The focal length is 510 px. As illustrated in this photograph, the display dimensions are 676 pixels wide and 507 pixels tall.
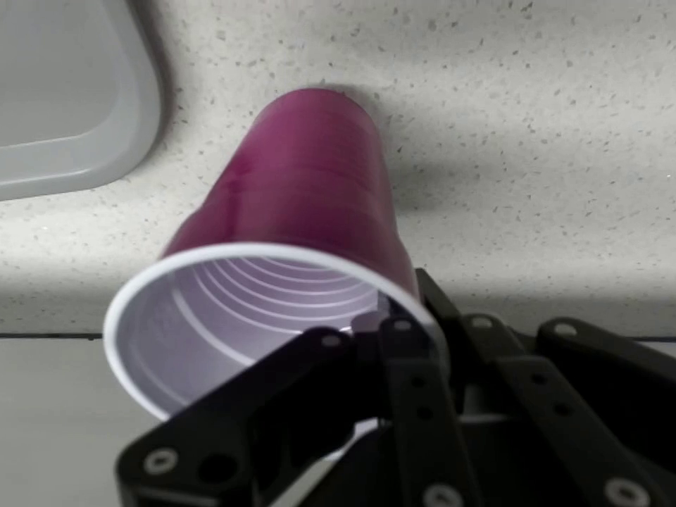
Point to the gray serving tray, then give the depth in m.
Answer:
(1, 70), 0.208 m

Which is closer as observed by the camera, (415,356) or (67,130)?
(415,356)

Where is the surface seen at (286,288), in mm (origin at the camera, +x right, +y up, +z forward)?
(-20, -14, 204)

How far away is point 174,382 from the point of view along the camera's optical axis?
0.529 feet

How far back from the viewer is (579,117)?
25.0 centimetres

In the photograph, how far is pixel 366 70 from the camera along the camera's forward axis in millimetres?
224

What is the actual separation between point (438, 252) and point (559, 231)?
7.1 centimetres

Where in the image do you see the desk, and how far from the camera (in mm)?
(563, 177), 279 mm

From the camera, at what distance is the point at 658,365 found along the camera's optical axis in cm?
11.0

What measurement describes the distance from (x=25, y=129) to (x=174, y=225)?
3.43 inches

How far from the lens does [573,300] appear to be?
0.365 metres

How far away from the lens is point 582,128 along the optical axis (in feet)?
0.839

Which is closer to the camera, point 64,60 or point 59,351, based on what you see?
point 64,60

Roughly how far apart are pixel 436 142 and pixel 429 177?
0.87 inches

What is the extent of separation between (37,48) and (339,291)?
0.157m

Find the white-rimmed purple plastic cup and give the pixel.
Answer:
[310,177]

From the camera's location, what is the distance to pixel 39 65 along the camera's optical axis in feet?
0.681

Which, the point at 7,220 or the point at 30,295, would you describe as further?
the point at 30,295

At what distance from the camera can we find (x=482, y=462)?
8.7 centimetres

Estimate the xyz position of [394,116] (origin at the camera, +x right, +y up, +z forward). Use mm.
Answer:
(27, 65, 243)
